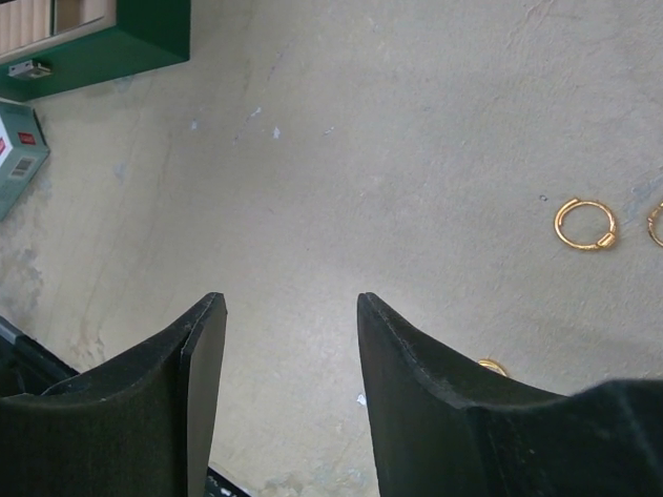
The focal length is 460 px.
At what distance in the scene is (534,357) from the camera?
0.705ft

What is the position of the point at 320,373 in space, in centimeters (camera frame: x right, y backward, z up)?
(-0.7, -26.7, -7.3)

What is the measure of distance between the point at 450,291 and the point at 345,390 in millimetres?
83

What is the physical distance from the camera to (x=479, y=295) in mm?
226

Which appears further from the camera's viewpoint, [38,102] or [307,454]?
[38,102]

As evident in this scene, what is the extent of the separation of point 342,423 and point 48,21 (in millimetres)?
330

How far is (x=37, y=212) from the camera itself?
1.332 feet

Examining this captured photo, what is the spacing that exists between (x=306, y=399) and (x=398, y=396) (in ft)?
0.634

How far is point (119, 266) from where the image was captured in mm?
351

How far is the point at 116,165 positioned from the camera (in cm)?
35.2

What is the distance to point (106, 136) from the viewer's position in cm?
35.7

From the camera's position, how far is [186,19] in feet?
1.018

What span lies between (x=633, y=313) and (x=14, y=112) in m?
0.474

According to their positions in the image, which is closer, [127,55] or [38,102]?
[127,55]

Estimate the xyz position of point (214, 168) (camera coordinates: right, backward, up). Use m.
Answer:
(-0.079, -0.304, 0.054)

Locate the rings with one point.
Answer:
[586,224]

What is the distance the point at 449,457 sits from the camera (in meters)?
0.063

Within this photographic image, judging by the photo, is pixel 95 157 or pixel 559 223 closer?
pixel 559 223
